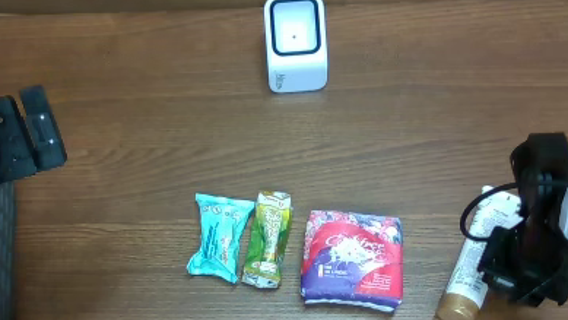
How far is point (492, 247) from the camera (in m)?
0.779
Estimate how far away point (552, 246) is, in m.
0.681
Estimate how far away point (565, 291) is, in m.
0.748
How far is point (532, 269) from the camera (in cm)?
72.7
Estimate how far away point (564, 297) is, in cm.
74.5
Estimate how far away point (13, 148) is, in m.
0.538
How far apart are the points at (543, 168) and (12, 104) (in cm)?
47.9
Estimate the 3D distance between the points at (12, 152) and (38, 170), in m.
0.024
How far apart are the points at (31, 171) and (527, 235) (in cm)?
49.8
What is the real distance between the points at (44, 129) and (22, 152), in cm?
3.0
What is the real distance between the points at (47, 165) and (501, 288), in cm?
51.9
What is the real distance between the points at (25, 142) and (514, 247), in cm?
51.9
